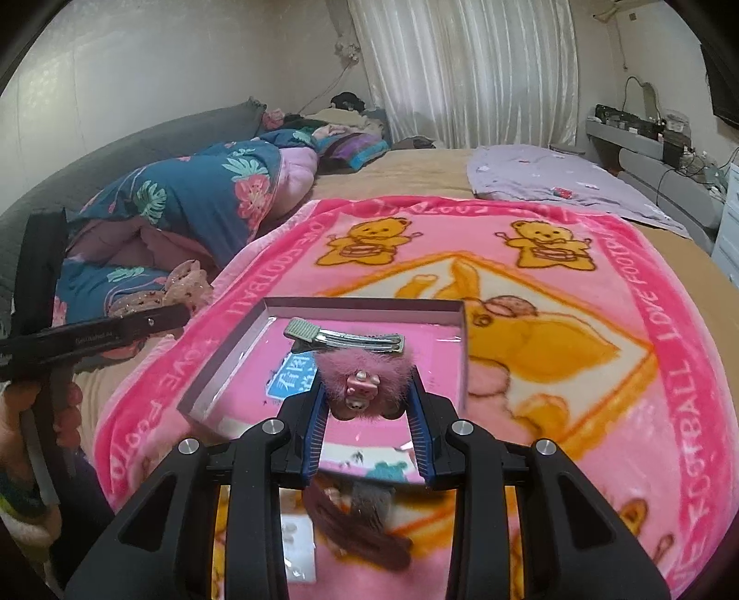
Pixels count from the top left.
depth offset the spot at (488, 180) relative to the spot at (449, 513): 620 mm
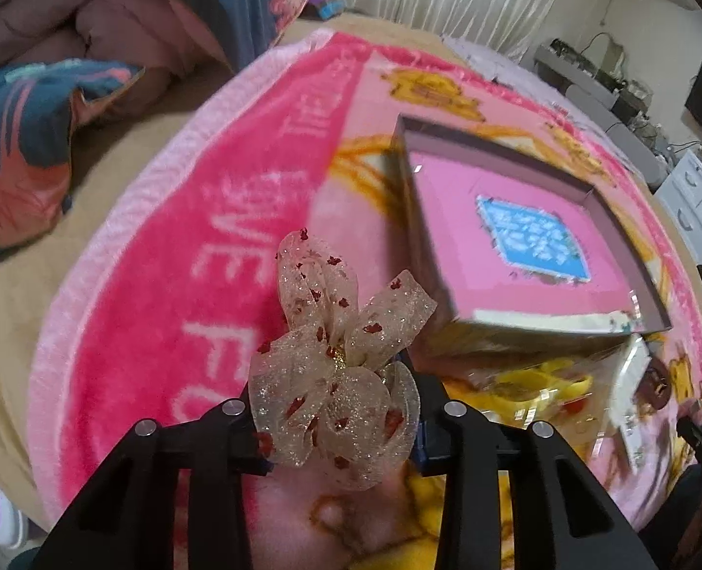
depth offset the open box at (513, 228) relative to the sheer gold bow at (338, 378): 153 mm
